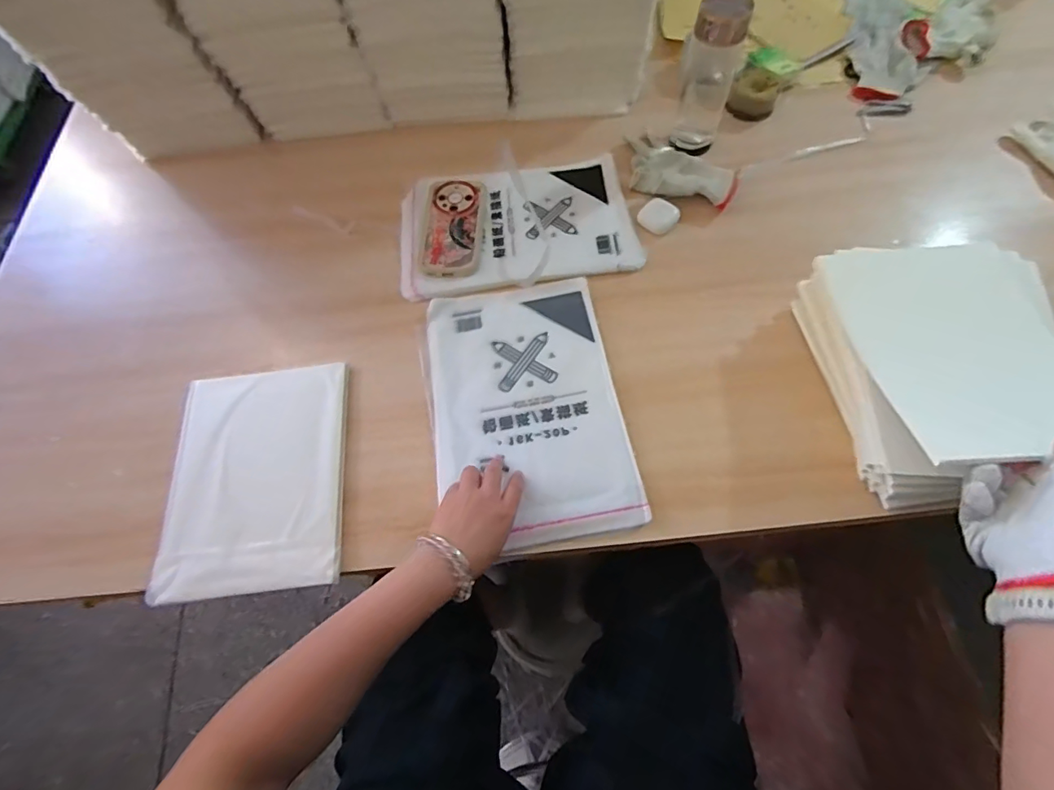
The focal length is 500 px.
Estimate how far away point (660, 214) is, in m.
0.695
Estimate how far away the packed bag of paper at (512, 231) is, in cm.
71.3
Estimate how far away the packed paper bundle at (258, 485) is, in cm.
57.6
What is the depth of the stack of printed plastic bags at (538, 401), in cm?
58.0
